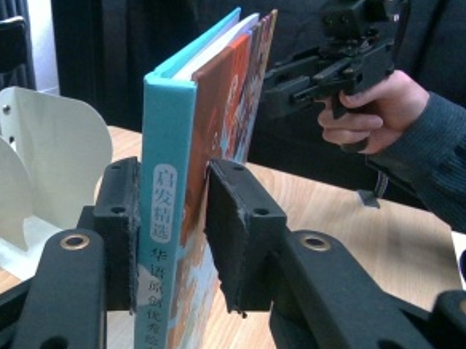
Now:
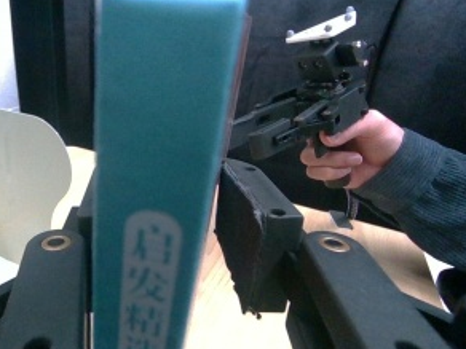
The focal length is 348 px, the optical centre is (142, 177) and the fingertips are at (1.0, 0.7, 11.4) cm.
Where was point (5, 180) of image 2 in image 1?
[53, 157]
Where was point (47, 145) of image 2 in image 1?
[90, 126]
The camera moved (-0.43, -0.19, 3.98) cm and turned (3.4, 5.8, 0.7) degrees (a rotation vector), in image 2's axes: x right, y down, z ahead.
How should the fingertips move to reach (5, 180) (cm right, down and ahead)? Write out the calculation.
In image 1: (53, 157)
Lens distortion: small
Corrected for the turn = (53, 157) rotated by (-3.4, -5.8, -0.7) degrees = (14, 179)
Shift in x = 14 - 5 = 9 px, too small to triangulate
Depth ~ 33.5 cm
Right of the camera = (x - centre x) * depth / focal length = (5 - 142) * 33.5 / 348 = -13.2 cm
Down from the camera = (y - centre y) * depth / focal length = (180 - 177) * 33.5 / 348 = 0.3 cm
Offset = (right, down, depth) - fingertips = (-13.2, 0.3, 33.5) - (1.0, 0.7, 11.4) = (-14.2, -0.4, 22.1) cm
Is that point where the fingertips would close? no
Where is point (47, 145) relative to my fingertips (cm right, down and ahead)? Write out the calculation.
In image 1: (90, 126)
Lens distortion: small
Corrected for the turn = (90, 126) rotated by (-3.4, -5.8, -0.7) degrees = (53, 147)
Shift in x = 53 - 47 = 6 px, too small to triangulate
Depth ~ 29.1 cm
Right of the camera = (x - centre x) * depth / focal length = (47 - 142) * 29.1 / 348 = -7.9 cm
Down from the camera = (y - centre y) * depth / focal length = (145 - 177) * 29.1 / 348 = -2.7 cm
Offset = (right, down, depth) - fingertips = (-7.9, -2.7, 29.1) - (1.0, 0.7, 11.4) = (-8.9, -3.4, 17.7) cm
Is that point where the fingertips would close? no
